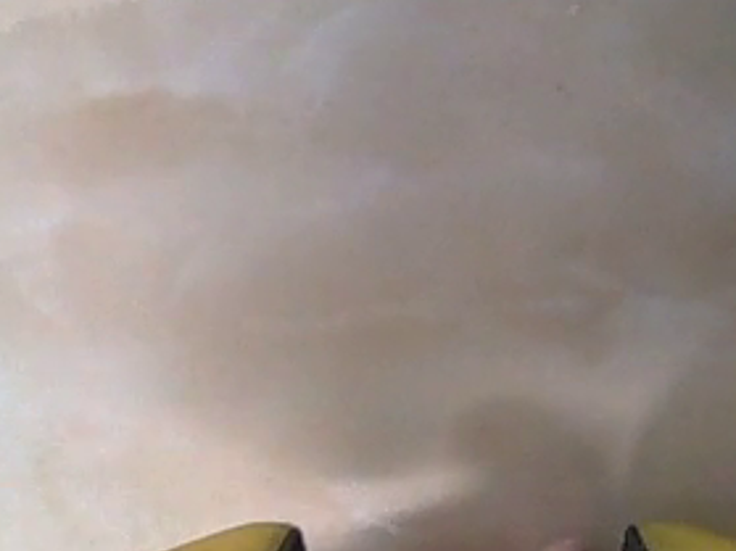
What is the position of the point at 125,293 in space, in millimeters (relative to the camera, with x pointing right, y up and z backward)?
(-24, -2, -106)

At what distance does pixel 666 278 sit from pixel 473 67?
0.025 m

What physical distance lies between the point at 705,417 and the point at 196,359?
0.161 feet

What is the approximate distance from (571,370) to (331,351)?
0.075 feet

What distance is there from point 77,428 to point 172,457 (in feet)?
0.036

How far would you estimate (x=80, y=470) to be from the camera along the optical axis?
0.114 meters

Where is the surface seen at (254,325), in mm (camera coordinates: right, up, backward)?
(-11, -5, -103)

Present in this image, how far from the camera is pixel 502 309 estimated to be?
0.309 ft

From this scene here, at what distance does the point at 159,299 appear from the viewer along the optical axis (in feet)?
0.345

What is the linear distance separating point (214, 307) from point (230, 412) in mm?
11

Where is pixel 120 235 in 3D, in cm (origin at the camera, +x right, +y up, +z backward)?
(-2.4, 0.4, -10.4)

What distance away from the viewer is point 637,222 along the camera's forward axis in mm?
88

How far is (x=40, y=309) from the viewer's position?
4.33 inches

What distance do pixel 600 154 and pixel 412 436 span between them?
33 millimetres

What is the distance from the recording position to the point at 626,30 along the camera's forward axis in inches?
3.28

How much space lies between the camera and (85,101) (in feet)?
0.332

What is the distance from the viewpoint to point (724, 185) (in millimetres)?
85

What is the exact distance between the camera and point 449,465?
0.330 ft
